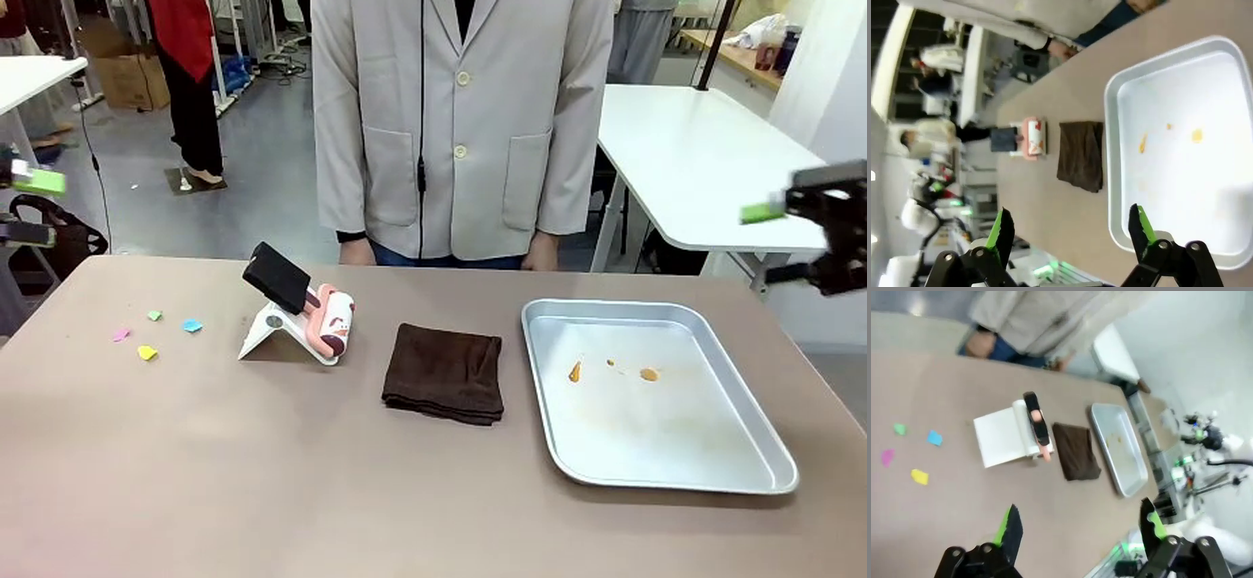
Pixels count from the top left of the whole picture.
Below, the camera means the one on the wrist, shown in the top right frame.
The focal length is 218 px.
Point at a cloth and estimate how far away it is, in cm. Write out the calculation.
Pixel: (1080, 154)
Opposite edges: (1080, 187), (1080, 121)
Span in pixels = 187 − 121 = 66 px
Actual span ≈ 16.4 cm
Distance = focal length × actual span ÷ span in pixels = 218 × 16.4 ÷ 66 = 54.2 cm
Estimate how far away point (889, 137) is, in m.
4.028
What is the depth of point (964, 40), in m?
4.886
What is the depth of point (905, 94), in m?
4.305
